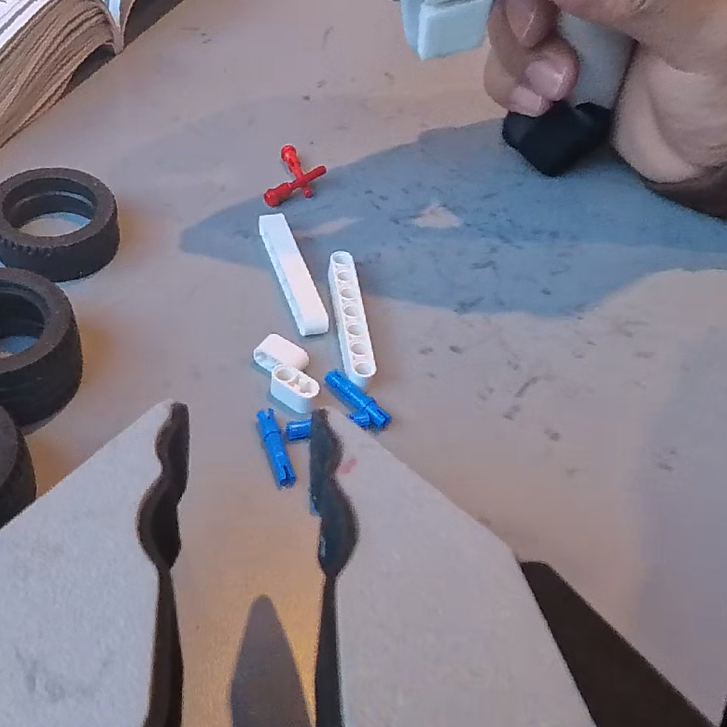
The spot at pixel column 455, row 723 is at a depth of 3 inches.
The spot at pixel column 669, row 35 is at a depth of 10 inches.
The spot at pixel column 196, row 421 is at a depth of 8 inches.
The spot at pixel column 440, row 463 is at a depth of 9 inches.
